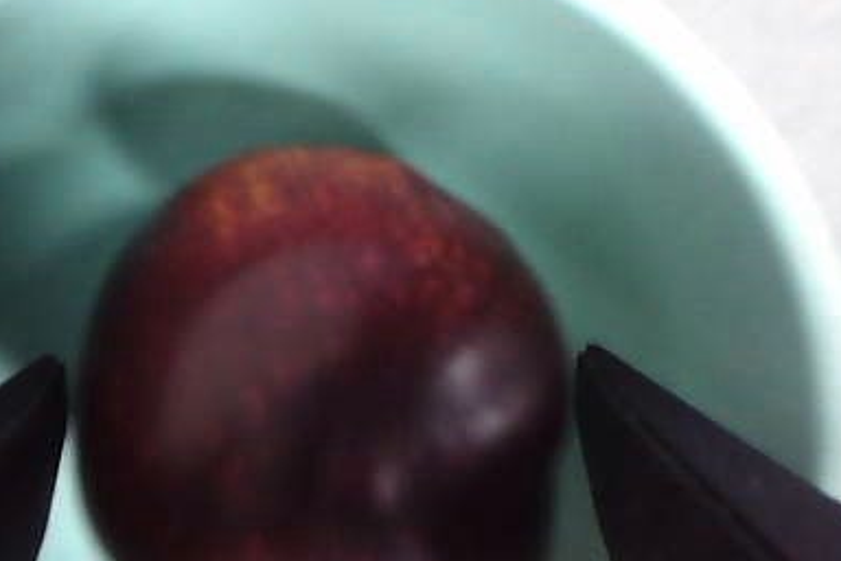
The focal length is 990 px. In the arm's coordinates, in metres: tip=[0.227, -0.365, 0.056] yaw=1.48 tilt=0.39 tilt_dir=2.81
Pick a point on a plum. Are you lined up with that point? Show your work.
Plum: at (320, 406)
Spot straight below the gripper: (333, 380)
Gap right in the picture ~ -0.004 m
Gap up in the picture ~ 0.004 m
Picture right, in the arm's axes = (cos(yaw), sin(yaw)) = (cos(1.48), sin(1.48)) = (0.091, 0.996)
Picture up, in the arm's axes = (-sin(yaw), cos(yaw)) = (-0.996, 0.091)
Move = gap right * picture right + gap up * picture up = -0.004 * (0.091, 0.996) + 0.004 * (-0.996, 0.091) = (-0.004, -0.004) m
Goal = tip + move = (0.227, -0.365) + (-0.004, -0.004) = (0.223, -0.369) m
Distance to move = sqrt((-0.004)**2 + (-0.004)**2) = 0.006 m
Lined up (within 0.02 m)? 0.006 < 0.02, so yes
